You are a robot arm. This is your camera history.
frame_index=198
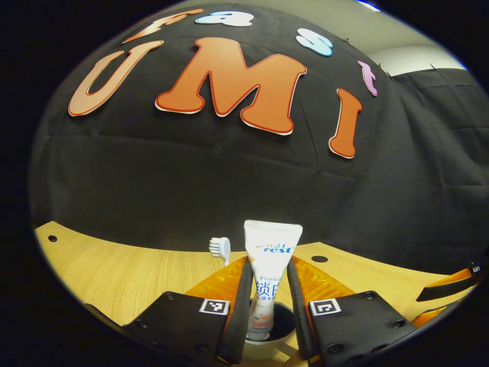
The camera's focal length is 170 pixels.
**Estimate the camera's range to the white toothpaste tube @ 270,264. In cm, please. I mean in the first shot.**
10.7cm

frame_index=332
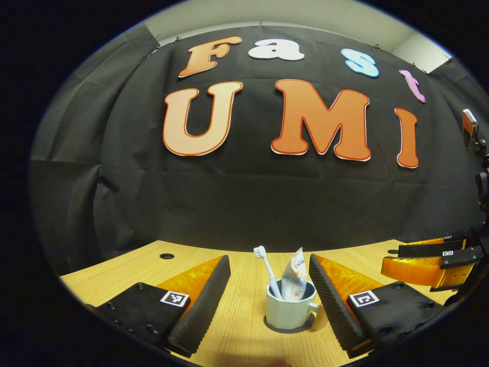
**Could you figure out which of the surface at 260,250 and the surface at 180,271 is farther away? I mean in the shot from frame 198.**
the surface at 180,271

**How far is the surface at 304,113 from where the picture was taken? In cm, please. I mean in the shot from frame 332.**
50.6cm

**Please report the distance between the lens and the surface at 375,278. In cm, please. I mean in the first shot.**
23.8cm

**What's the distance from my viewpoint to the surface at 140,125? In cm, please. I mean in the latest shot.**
56.5cm

